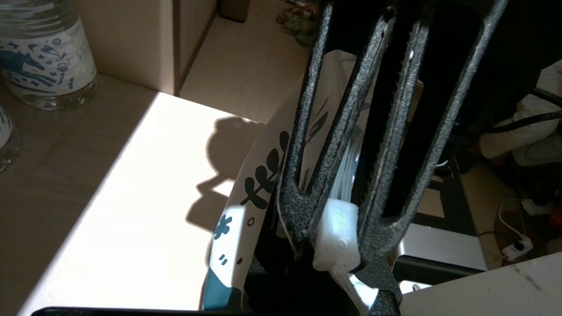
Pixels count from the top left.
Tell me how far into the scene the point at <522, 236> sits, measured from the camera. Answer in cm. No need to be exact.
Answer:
144 centimetres
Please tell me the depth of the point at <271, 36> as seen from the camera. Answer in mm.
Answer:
1855 millimetres
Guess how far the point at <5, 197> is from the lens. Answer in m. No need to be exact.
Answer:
0.21 metres
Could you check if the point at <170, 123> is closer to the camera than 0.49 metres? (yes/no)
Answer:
yes
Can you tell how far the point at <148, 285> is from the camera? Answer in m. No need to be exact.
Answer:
0.21 metres
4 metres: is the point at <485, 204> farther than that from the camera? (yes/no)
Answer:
no
